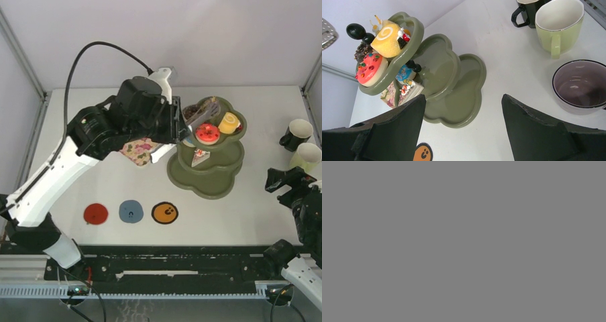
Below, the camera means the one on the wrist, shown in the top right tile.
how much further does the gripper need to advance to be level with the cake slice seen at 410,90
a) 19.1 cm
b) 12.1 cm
b
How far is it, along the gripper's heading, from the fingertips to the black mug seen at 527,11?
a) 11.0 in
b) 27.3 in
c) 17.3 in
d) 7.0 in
a
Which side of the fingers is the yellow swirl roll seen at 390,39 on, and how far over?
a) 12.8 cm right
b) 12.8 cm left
b
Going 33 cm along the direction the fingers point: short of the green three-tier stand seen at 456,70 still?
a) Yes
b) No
b
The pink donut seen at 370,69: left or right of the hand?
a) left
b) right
a
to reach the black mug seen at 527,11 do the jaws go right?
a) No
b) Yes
b
